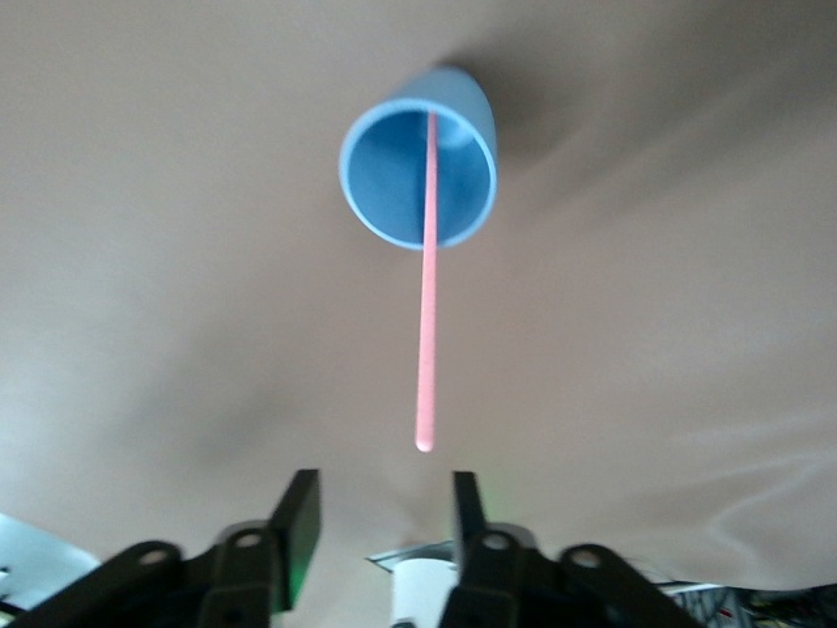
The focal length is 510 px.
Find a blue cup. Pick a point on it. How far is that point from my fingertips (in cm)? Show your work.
Where the fingertips would meet: at (388, 500), depth ≈ 16.4 cm
Blue cup: at (385, 144), depth ≈ 30.5 cm
Forward = object depth − fingertip depth = 30.5 − 16.4 = 14.1 cm
Right of the fingertips ≈ -1.1 cm
Down from the fingertips ≈ -16.3 cm
Total distance = √(forward² + right² + down²) = √(14.1² + (-1.1)² + (-16.3)²) = 21.6 cm
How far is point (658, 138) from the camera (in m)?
0.319
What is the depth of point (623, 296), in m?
0.402
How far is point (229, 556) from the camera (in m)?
0.111
